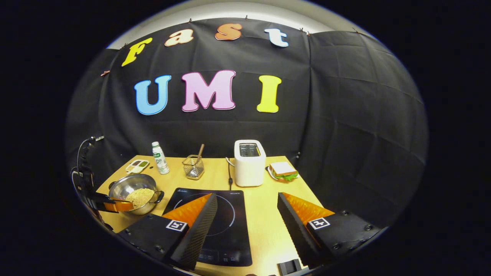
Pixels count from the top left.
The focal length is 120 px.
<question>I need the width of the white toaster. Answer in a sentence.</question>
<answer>I'd put it at 4.8 inches.</answer>
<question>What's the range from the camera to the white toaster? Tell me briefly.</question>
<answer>Roughly 19.1 inches.</answer>
